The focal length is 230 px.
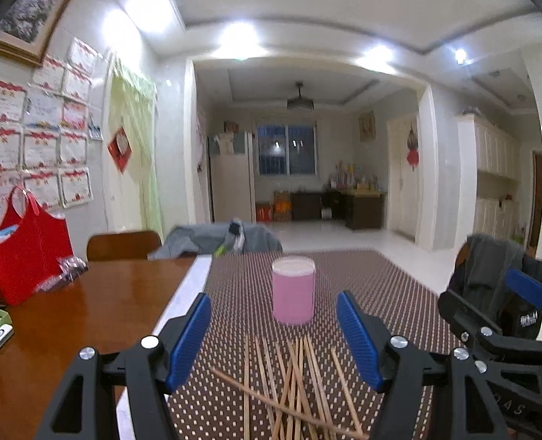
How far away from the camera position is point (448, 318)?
86 millimetres

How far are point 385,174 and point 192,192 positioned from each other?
10.462ft

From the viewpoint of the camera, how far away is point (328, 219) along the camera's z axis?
187.65 inches

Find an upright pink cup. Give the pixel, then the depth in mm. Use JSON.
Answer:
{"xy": [293, 290], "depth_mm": 397}

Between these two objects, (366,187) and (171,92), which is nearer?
(171,92)

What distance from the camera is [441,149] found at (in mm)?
2386

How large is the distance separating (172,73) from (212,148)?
176.8 centimetres

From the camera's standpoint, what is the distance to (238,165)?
3.983 meters

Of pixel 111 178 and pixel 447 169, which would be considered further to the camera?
pixel 447 169

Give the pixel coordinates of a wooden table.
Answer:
(64, 323)

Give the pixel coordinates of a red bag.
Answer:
[26,248]

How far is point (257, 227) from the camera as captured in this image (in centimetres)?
94.1

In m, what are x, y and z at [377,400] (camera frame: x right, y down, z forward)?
(0.141, 0.236, 0.210)

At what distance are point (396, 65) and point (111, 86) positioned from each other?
3.162 m

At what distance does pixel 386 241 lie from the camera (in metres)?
3.168

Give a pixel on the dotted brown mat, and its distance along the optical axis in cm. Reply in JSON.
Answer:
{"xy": [383, 293], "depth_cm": 49.7}

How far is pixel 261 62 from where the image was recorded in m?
2.410

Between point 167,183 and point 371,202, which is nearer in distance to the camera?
point 167,183

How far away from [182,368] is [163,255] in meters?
0.889

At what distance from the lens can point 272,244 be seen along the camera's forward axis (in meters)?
0.914

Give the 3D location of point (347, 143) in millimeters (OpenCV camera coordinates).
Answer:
(1739, -1766, 4885)
